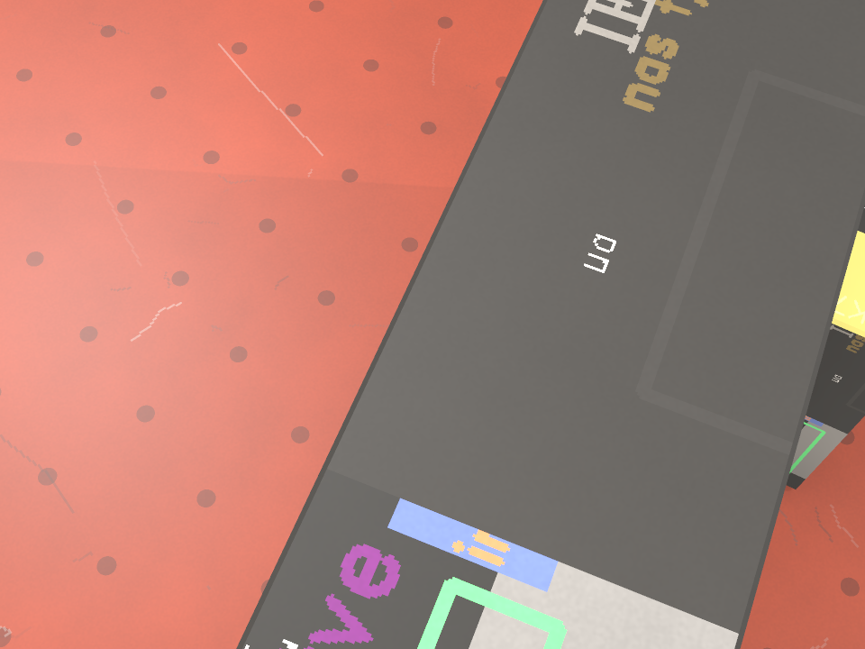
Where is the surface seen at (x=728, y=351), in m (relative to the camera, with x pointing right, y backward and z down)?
(0.040, -0.162, 0.004)

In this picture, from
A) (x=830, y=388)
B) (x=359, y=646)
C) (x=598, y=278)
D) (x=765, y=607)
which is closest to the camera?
(x=359, y=646)

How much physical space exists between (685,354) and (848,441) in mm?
188

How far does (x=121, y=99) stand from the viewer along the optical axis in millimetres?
371

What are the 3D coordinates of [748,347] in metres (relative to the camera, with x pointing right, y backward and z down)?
(0.042, -0.163, 0.003)

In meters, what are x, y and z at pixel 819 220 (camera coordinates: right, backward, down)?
(0.055, -0.172, -0.015)

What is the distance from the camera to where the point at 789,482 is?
32.0 centimetres

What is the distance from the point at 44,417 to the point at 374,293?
0.095 metres

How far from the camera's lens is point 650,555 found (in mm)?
149

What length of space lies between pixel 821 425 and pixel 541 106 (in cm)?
14.5

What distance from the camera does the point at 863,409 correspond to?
27.5 centimetres

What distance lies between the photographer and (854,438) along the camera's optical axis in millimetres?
330

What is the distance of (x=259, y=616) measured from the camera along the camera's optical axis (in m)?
0.144

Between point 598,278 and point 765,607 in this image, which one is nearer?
point 598,278

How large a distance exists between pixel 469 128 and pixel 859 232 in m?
0.141

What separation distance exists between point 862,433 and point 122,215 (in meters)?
0.217

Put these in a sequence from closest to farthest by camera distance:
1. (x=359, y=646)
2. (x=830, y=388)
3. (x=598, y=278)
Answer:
1. (x=359, y=646)
2. (x=598, y=278)
3. (x=830, y=388)

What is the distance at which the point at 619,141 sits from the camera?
0.581ft

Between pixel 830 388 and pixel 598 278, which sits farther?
pixel 830 388

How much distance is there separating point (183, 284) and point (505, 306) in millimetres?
196

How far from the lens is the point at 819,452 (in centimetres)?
30.0

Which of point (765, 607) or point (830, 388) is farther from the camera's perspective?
point (765, 607)

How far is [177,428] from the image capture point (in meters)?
0.323
